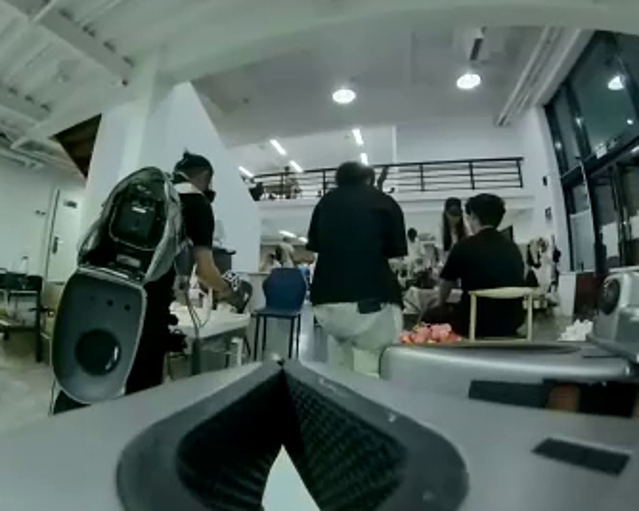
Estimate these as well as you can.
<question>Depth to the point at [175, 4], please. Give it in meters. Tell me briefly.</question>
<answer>From the lens, the point at [175, 4] is about 1.411 m away.</answer>
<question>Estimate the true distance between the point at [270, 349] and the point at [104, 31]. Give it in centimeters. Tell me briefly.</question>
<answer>The 3D distance between the point at [270, 349] and the point at [104, 31] comes to 324.6 cm.</answer>
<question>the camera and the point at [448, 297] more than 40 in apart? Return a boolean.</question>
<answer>true</answer>
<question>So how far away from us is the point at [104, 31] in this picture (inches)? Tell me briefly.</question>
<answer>The depth of the point at [104, 31] is 58.5 in.</answer>
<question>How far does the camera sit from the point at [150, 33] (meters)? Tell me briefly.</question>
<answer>The distance between the lens and the point at [150, 33] is 1.637 m.</answer>
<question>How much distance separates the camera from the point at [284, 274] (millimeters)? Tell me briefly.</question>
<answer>Measured from the camera, the point at [284, 274] is 2749 mm away.</answer>
